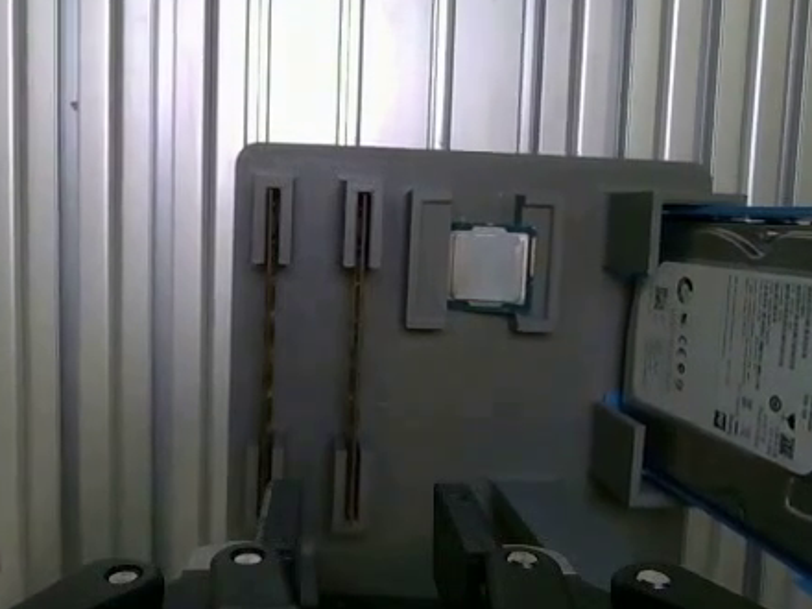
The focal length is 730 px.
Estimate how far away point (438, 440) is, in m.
0.318
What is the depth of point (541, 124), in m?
0.315
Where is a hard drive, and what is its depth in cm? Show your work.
Location: (768, 325)
Endpoints: (764, 222), (764, 543)
Size in pixels = 543 − 222 = 321 px
Real size ≈ 10.2 cm
Depth = focal length × real size / size in pixels = 730 × 10.2 / 321 = 23.2 cm
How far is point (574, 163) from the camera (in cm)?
31.0
